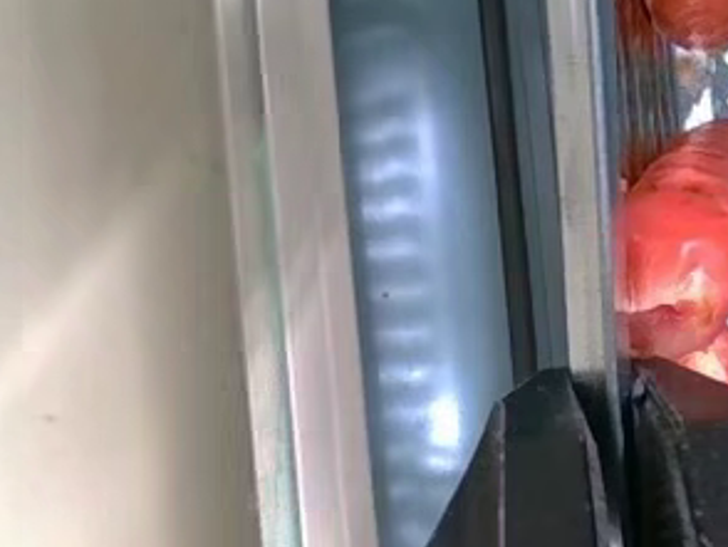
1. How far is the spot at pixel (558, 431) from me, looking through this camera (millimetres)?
75 millimetres.
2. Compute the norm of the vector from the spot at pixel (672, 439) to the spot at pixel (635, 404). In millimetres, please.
11 millimetres.
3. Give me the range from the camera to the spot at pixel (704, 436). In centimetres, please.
7.3 centimetres.
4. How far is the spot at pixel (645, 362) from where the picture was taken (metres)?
0.088 metres.
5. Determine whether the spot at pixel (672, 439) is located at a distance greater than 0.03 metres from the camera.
Yes.
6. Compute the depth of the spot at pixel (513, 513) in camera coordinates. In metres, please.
0.068 metres.
